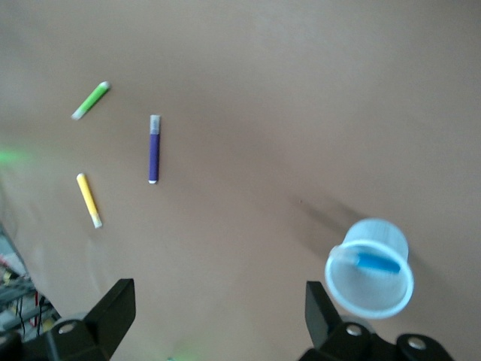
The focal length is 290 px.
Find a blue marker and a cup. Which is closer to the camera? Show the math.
Blue marker: at (154, 118), depth ≈ 54.1 cm
Cup: at (370, 280), depth ≈ 38.4 cm
Compare the depths: 38.4 < 54.1
Closer: cup
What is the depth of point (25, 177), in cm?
82.4
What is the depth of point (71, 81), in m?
0.655
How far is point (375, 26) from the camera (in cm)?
35.4
